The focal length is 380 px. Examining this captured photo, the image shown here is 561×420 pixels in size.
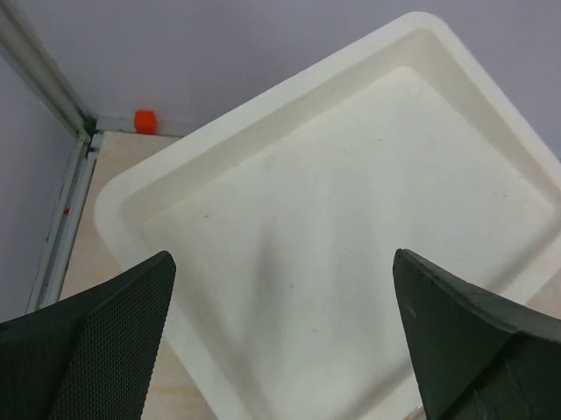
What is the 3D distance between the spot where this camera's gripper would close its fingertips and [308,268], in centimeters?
9.0

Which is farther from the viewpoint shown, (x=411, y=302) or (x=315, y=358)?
(x=315, y=358)

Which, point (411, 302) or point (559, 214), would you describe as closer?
point (411, 302)

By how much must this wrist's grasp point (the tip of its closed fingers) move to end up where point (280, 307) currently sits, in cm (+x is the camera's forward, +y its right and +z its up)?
(7.8, -0.1, -3.9)

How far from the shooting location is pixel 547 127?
1.674ft

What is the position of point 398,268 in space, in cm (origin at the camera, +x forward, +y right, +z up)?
(14.3, 4.5, -2.2)

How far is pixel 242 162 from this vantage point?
259 mm

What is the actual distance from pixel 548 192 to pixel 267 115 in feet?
0.653

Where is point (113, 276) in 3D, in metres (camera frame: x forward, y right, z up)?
(0.464, -0.205, -0.081)

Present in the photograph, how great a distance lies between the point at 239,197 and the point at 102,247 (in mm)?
304

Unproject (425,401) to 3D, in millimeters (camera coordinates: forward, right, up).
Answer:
(116, 45, -59)

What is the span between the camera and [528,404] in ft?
0.223

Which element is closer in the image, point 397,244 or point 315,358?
point 315,358

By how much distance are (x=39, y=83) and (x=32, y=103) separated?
0.026 metres

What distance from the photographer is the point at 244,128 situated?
232mm

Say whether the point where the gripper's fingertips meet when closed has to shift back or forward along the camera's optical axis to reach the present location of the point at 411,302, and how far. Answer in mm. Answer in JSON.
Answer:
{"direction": "back", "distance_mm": 22}

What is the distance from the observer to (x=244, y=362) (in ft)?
0.705

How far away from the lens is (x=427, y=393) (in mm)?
114

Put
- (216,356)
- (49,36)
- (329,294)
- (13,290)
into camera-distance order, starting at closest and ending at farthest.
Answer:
1. (216,356)
2. (329,294)
3. (49,36)
4. (13,290)

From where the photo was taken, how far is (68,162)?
551 mm

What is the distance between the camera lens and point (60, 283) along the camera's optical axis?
1.541 feet

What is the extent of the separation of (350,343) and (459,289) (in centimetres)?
13.3

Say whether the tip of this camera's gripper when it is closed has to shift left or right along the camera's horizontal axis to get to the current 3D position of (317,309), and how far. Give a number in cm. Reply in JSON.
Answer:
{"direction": "right", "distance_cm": 2.1}

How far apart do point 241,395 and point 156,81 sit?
41.0 centimetres

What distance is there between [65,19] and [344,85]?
32.3 centimetres

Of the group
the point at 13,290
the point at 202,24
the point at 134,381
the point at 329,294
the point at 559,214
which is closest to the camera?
the point at 134,381

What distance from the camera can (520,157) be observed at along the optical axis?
0.262 m
